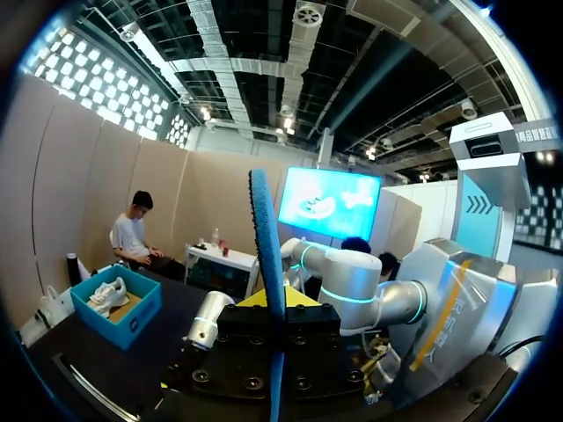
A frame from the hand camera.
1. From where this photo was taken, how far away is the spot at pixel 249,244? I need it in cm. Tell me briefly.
Estimated at 241 centimeters.
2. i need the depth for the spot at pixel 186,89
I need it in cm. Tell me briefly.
Depth: 417 centimeters.
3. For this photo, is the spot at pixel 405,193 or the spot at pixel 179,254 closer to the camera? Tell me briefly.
I'd say the spot at pixel 179,254.
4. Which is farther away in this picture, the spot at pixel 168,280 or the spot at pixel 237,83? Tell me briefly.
It's the spot at pixel 237,83.
